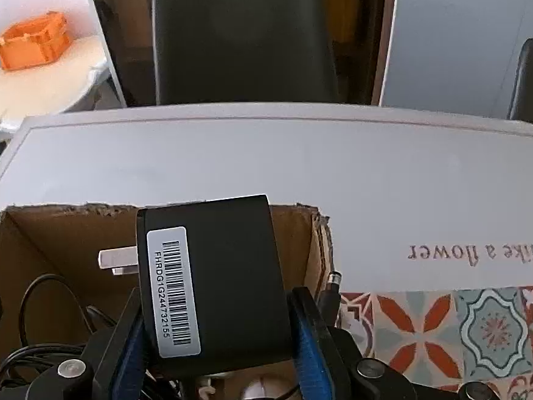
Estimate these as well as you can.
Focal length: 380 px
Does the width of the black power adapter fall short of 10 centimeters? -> Yep.
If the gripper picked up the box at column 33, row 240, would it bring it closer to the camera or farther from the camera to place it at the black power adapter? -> Closer.
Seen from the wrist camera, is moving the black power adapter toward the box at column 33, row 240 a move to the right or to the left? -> Left.
